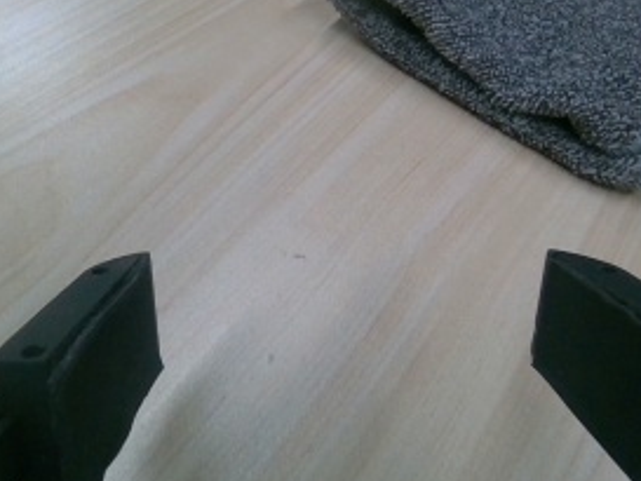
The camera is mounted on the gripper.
Say the depth of the towel near x=559, y=48.
[A] 71cm
[B] 19cm
[C] 37cm
=> [B]
Depth estimate for the surface at x=153, y=139, please.
[A] 8cm
[B] 4cm
[C] 16cm
=> [C]
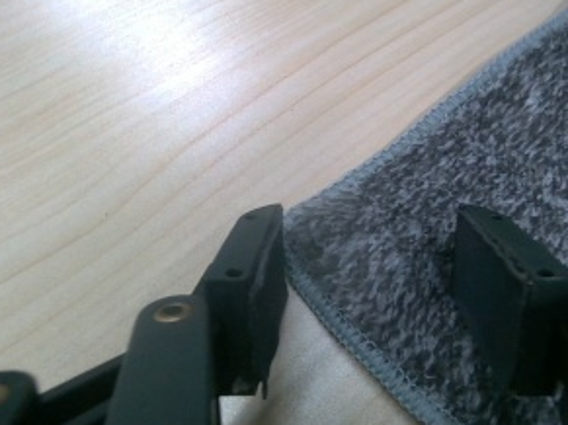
Say the depth of the surface at x=92, y=223.
[A] 4cm
[B] 7cm
[C] 2cm
[D] 12cm
=> [D]
Depth estimate for the surface at x=420, y=225, please.
[A] 16cm
[B] 26cm
[C] 9cm
=> [C]
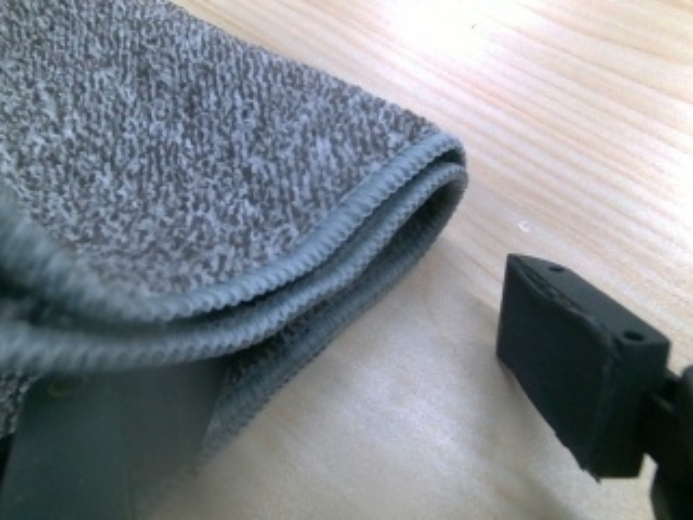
Say the depth of the towel near x=191, y=185.
[A] 16cm
[B] 8cm
=> [B]
Depth estimate for the surface at x=321, y=154, please.
[A] 8cm
[B] 18cm
=> [A]
